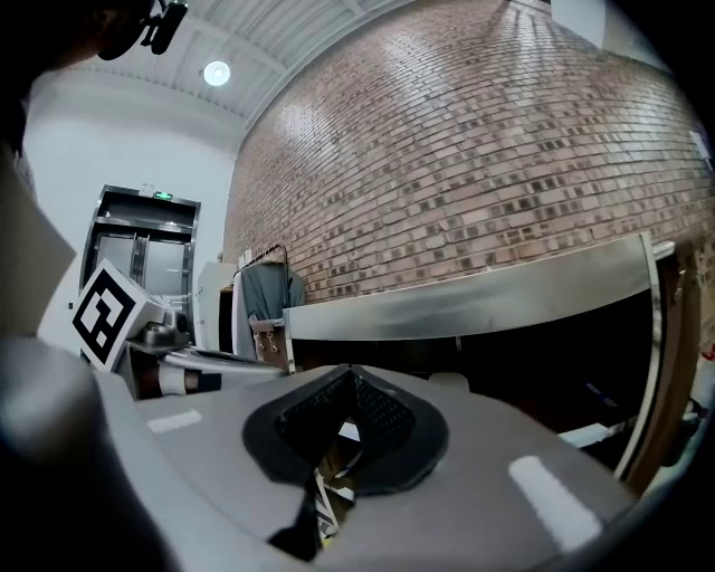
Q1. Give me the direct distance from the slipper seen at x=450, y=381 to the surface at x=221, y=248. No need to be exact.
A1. 373 cm

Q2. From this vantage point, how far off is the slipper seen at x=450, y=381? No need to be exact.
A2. 41 cm

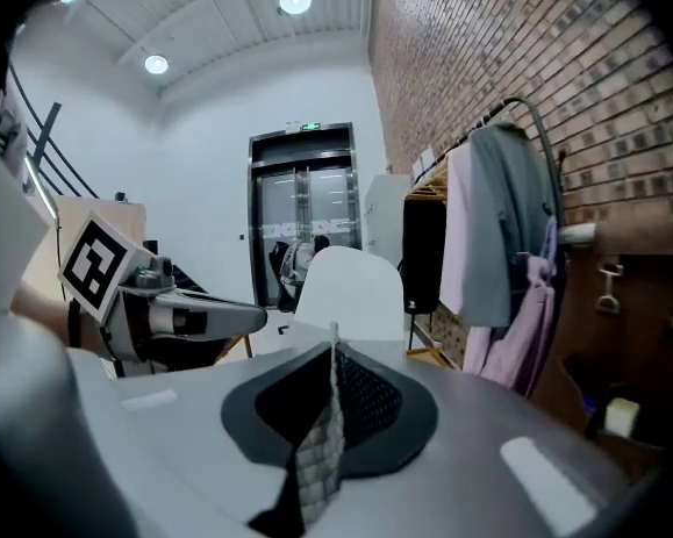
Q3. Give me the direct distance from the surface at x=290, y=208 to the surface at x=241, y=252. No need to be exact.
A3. 116 cm

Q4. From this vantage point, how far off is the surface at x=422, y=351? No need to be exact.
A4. 57 cm

